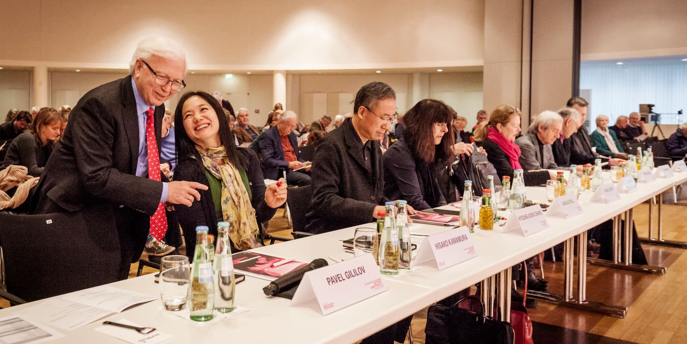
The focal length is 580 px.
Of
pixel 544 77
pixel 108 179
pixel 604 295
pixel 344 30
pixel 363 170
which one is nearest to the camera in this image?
pixel 108 179

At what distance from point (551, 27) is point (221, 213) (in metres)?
10.0

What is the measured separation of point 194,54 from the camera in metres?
14.0

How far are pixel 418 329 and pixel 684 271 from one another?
9.39 ft

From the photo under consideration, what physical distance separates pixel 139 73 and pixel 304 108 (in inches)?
527

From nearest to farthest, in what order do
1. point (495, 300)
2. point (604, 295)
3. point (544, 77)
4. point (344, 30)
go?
point (495, 300), point (604, 295), point (544, 77), point (344, 30)

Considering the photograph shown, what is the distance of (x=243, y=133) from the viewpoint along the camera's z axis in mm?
8367

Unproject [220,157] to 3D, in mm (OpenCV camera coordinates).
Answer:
(-554, -67, 2607)

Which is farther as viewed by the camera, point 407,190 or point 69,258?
point 407,190

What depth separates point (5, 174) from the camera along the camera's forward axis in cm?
401

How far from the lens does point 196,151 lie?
256 cm

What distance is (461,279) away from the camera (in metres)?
1.82

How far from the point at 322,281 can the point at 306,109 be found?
14.1 metres

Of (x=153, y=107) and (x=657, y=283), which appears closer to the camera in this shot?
(x=153, y=107)

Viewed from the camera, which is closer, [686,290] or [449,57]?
[686,290]

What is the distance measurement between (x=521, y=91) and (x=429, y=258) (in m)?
10.2

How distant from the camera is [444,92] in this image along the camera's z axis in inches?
567

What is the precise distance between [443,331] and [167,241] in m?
1.47

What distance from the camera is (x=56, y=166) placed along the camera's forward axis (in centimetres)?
210

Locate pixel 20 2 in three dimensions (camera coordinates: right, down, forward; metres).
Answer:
(-7.69, -4.04, 13.82)

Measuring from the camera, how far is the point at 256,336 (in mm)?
1298

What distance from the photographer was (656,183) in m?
4.84

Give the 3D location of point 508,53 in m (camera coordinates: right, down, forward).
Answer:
(3.28, -2.34, 11.52)
